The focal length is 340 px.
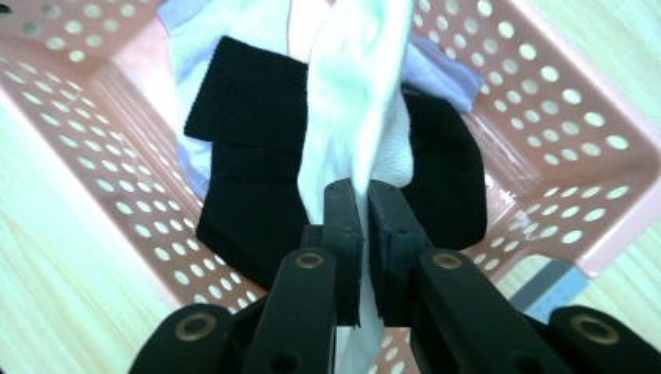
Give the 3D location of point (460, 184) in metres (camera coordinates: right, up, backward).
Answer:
(0.084, 0.001, -0.217)

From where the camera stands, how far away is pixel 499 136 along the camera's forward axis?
0.223 m

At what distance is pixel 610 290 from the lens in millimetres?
222

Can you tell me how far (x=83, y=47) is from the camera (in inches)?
8.64

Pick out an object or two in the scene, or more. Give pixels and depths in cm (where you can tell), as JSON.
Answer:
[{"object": "black sock", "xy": [250, 156], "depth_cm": 20.6}, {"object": "white sock", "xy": [354, 102]}, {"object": "pink basket", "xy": [562, 148], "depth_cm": 19.0}]

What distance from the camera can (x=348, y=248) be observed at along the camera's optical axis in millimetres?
78

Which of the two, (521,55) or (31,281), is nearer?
(521,55)

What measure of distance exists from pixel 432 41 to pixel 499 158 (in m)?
0.088

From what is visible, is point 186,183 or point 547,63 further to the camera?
point 186,183

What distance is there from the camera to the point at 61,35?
20.5cm

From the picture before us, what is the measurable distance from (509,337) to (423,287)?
1.9cm

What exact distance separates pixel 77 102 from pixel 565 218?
28.6 cm

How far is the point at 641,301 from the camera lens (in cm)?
22.1

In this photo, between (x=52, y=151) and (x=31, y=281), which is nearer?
(x=52, y=151)

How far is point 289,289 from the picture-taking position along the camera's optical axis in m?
0.063

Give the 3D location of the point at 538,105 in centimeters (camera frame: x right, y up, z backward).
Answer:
(11.2, 4.4, -18.1)

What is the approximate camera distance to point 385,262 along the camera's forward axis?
79 millimetres

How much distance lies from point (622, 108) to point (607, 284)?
0.136 m
